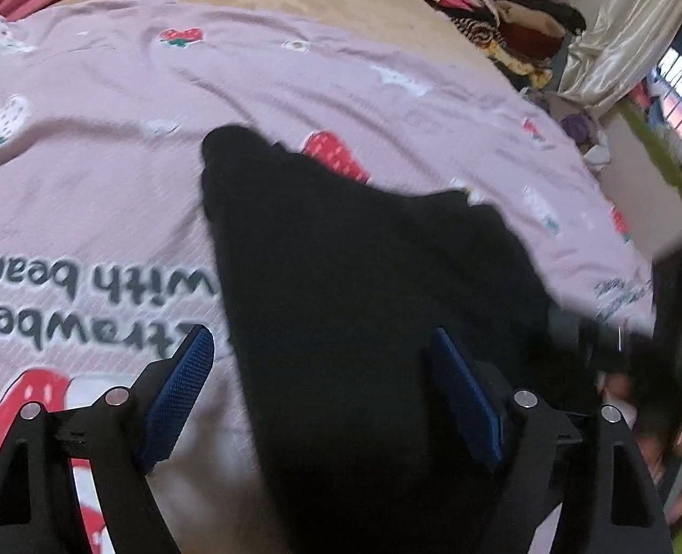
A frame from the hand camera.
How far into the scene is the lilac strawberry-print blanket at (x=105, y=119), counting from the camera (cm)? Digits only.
17.5

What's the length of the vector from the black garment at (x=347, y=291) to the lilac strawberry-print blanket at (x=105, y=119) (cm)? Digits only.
20.9

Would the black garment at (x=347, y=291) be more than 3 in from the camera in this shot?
Yes.

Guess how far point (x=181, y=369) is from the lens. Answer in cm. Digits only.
9.0

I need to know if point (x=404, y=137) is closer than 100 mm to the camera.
No.

